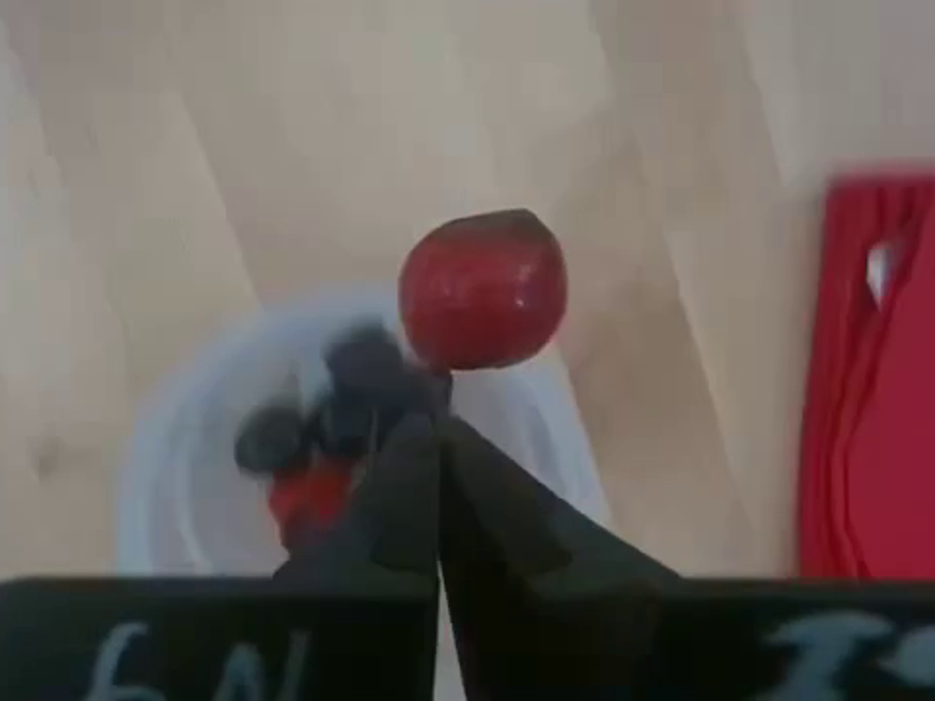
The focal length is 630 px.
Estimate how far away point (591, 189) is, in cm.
22.2
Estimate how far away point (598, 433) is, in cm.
22.9
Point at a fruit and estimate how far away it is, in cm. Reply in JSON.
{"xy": [271, 441], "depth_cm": 21.1}
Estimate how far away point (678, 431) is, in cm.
22.9
